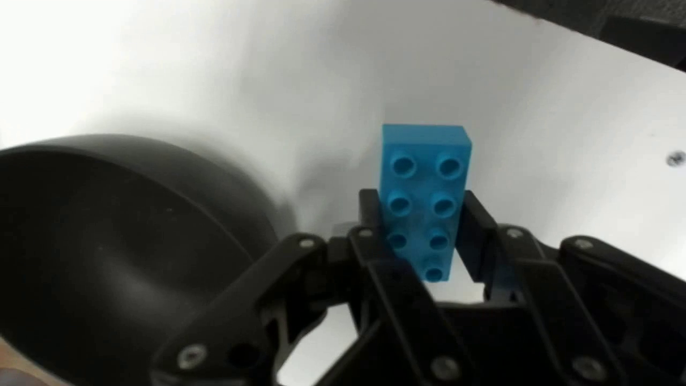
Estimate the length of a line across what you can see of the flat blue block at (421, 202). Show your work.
Real span ≈ 3.2 cm
Endpoints: (379, 200), (461, 205)
Span in the image = √((461 − 379)² + (205 − 200)²) = 82 px
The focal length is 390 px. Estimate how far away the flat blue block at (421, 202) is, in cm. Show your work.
Depth = focal length × real span ÷ span in the image = 390 × 3.2 ÷ 82 = 15.2 cm
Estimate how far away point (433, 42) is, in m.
0.168
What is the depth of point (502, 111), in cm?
17.8
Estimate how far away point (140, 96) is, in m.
0.205
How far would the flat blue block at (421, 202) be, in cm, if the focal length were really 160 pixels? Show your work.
Depth = focal length × real span ÷ span in the image = 160 × 3.2 ÷ 82 = 6.2 cm
